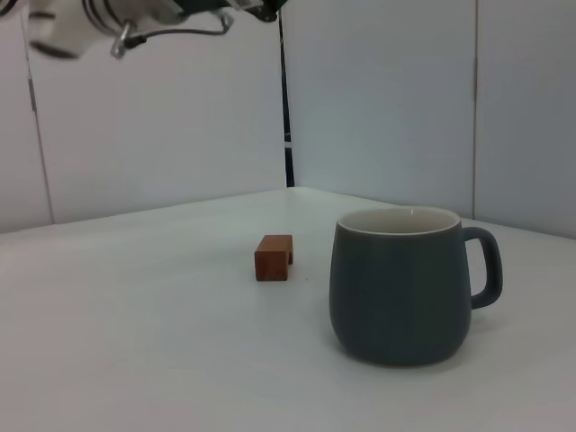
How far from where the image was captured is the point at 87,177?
83.2cm

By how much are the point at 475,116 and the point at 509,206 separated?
11.8 centimetres

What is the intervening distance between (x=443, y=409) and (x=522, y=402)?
44 millimetres

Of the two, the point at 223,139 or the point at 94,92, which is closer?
the point at 94,92

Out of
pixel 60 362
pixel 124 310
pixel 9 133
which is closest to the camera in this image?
pixel 60 362

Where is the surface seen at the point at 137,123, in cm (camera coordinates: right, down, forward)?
(-24.4, -14.6, 85.3)

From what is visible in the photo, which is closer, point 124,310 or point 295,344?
point 295,344

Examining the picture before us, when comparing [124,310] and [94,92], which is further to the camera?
[94,92]

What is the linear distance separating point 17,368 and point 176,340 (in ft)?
0.343

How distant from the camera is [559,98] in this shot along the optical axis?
23.01 inches

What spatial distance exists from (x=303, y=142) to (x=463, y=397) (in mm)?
717

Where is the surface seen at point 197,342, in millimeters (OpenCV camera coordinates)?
(-69, 90, 392)

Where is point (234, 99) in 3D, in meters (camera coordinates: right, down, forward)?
(-0.101, -0.201, 0.928)

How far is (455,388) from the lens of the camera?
31.7 centimetres

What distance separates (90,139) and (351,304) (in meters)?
0.614

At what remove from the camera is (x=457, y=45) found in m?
0.674

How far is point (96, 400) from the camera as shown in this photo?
1.059ft

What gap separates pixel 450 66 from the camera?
0.689 meters

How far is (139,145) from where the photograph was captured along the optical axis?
2.829 feet

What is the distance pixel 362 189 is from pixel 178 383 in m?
0.590

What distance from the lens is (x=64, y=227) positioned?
78.3 cm

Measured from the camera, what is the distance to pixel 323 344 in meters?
0.379

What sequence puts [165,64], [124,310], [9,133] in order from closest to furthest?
1. [124,310]
2. [9,133]
3. [165,64]
